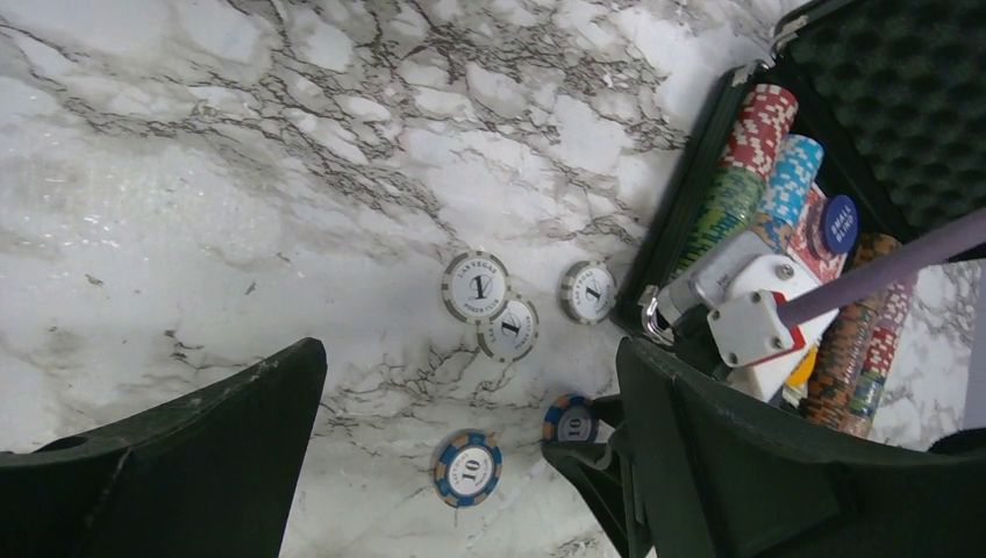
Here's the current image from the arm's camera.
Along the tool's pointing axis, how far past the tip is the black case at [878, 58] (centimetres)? 24.1 centimeters
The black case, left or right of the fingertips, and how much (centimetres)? 25.9 centimeters right
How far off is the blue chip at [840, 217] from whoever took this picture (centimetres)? 39.7 centimeters
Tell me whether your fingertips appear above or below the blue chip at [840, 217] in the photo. below
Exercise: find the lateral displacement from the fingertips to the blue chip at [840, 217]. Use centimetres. 28.2 centimeters right
